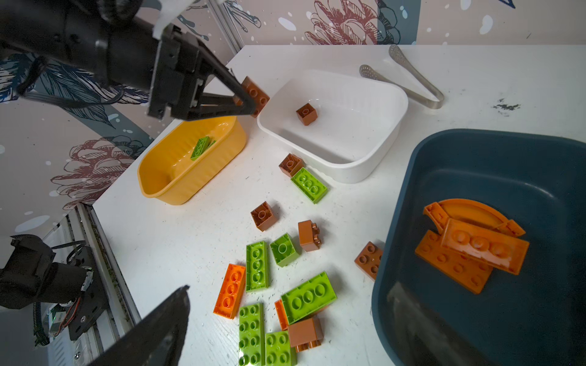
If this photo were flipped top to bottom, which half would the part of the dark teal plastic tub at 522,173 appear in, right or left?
right
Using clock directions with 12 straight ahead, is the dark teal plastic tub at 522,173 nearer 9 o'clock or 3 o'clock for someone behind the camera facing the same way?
3 o'clock
